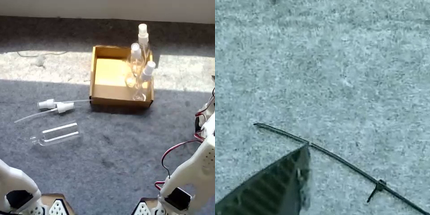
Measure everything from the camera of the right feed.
Where along the depth axis is the point at (273,157), counting from the camera?
A: 8.7 inches
B: 4.0 inches
C: 18.8 inches
D: 40.8 inches
Answer:
A
I'd like to know the distance between the point at (398,137) and the point at (273,157).
A: 2.7 inches
B: 5.2 inches
Answer:
A
So how far away from us is the point at (278,41) in this picture?
A: 14.2 inches
B: 24.8 inches
C: 8.1 inches
Answer:
C
Work out how far the point at (245,37) is from the camera's viewpoint.
A: 1.5 inches
B: 2.7 inches
C: 4.7 inches
D: 8.2 inches
Answer:
D
